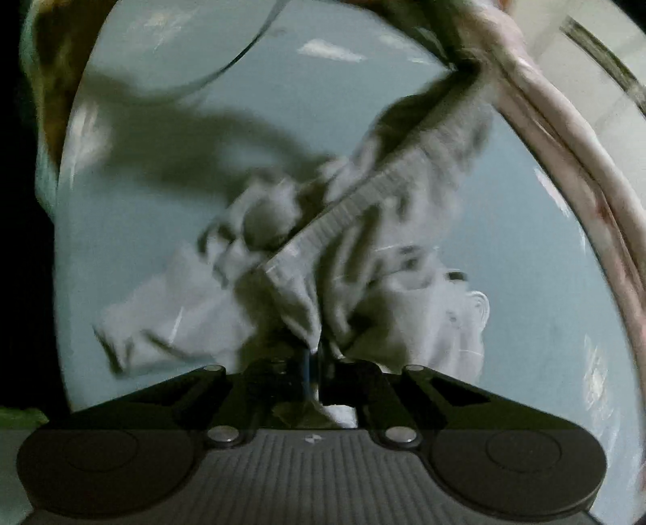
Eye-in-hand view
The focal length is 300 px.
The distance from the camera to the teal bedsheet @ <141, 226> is 0.200 metres.
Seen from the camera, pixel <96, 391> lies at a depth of 0.147 metres.
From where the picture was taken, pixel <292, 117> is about 0.308 metres away.
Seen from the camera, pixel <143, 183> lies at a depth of 0.214 metres.
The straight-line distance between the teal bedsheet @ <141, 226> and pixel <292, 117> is 0.209 metres.
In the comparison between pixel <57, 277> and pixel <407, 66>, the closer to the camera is pixel <57, 277>.
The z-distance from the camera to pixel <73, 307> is 0.160 metres.
